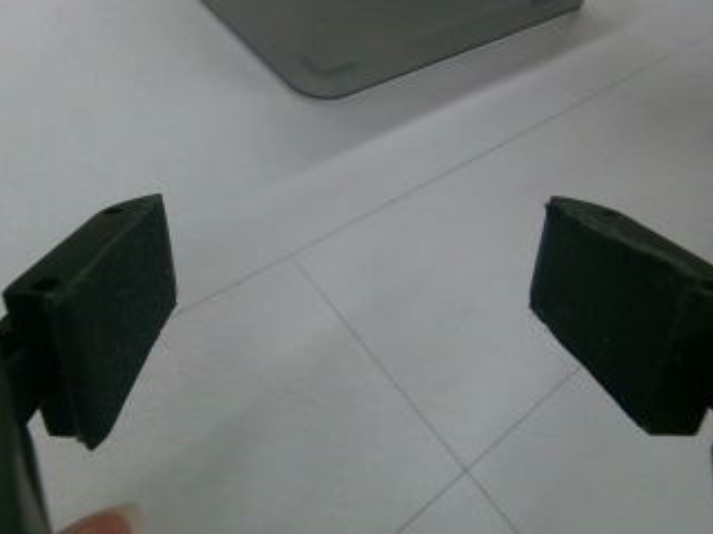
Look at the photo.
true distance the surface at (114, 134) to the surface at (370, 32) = 6 inches
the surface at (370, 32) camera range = 11 inches
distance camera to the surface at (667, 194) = 9 inches
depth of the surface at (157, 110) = 8 inches
